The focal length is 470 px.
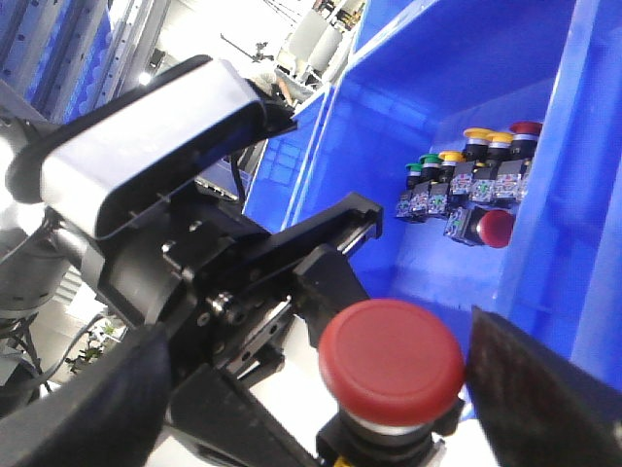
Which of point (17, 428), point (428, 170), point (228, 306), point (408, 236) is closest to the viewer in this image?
point (17, 428)

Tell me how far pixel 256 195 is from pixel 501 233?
28.16 inches

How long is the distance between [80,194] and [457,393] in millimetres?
116

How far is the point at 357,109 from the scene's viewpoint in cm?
64.9

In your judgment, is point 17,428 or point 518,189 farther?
point 518,189

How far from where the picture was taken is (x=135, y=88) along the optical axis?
15.4cm

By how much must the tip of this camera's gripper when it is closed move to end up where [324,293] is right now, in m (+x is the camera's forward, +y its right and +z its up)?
(0.050, 0.003, 0.007)

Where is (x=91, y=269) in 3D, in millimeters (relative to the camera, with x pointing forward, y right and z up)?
(181, -84, -18)

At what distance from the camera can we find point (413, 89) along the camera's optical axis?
597 mm

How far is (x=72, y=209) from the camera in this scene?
5.63 inches

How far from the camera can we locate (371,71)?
1.947ft

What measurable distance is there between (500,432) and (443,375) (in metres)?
0.017

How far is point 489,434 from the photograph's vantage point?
0.346 feet

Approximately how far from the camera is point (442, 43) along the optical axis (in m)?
0.472

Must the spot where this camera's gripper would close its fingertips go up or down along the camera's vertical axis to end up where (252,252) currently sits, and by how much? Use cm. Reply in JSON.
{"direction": "up", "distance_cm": 2.1}

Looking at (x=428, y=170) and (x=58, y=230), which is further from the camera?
(x=428, y=170)

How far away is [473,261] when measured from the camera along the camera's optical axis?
0.493m

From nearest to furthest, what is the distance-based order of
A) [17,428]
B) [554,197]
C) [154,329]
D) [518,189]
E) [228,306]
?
[17,428]
[154,329]
[228,306]
[554,197]
[518,189]

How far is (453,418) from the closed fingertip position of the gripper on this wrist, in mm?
65

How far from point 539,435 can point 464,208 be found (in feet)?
1.534

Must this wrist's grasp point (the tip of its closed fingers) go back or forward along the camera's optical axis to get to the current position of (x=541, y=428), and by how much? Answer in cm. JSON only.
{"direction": "back", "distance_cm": 3.4}

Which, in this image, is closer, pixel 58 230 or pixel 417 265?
pixel 58 230

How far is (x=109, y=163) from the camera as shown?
0.458ft

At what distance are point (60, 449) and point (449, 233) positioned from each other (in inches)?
18.63

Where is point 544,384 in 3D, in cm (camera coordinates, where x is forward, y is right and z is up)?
(8.3, 4.0, -2.8)

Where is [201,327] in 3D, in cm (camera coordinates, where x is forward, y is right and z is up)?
(16.4, -3.9, -3.6)

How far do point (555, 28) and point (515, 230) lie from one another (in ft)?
0.828
